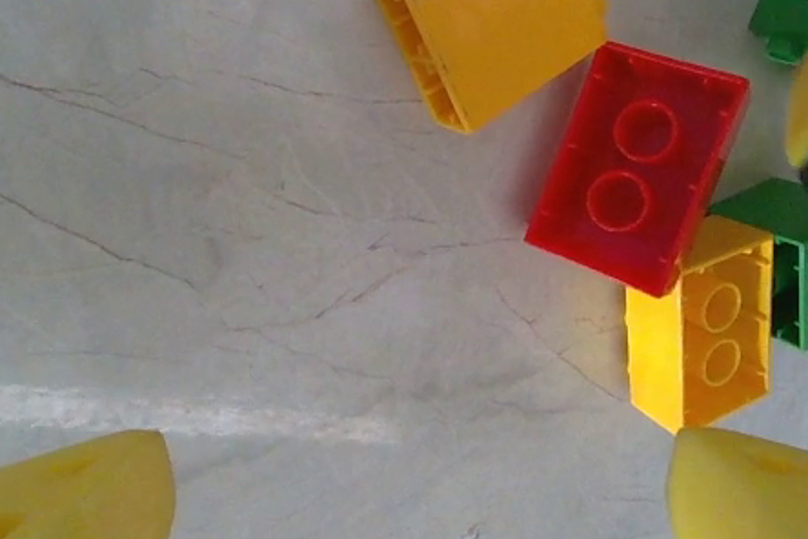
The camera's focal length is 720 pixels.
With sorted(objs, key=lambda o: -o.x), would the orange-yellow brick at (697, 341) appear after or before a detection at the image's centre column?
before
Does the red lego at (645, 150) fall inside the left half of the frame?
no
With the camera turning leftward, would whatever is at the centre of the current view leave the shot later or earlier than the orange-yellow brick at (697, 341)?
later
